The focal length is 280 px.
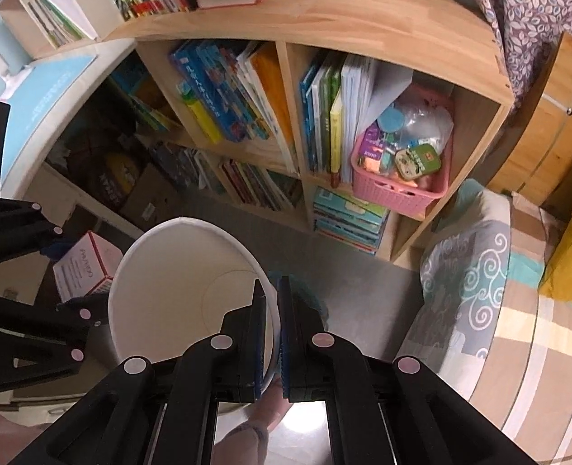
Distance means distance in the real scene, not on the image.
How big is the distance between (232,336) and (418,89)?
62.1cm

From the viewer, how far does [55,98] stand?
0.945 ft

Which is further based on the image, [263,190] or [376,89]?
[263,190]

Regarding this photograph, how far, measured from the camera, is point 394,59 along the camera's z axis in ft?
0.816

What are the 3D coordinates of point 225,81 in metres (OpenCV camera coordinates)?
(-0.121, -0.309, 0.499)

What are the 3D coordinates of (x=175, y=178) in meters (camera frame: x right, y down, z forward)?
(-0.421, -0.204, 0.981)

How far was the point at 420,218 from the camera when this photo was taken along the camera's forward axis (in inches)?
21.96

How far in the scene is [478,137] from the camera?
0.985 ft

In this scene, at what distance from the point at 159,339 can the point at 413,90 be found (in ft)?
2.057

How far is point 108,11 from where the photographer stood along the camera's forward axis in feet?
1.095

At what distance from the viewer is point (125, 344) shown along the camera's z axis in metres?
0.105

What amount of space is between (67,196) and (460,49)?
0.693 metres

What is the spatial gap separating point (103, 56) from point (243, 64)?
0.780ft

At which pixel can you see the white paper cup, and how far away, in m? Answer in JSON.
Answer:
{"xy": [182, 286], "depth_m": 0.140}

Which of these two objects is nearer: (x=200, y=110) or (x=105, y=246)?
(x=105, y=246)

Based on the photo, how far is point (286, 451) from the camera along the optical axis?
71.3 cm

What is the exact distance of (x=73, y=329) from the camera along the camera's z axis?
0.107 metres

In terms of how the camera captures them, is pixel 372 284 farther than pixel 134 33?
Yes
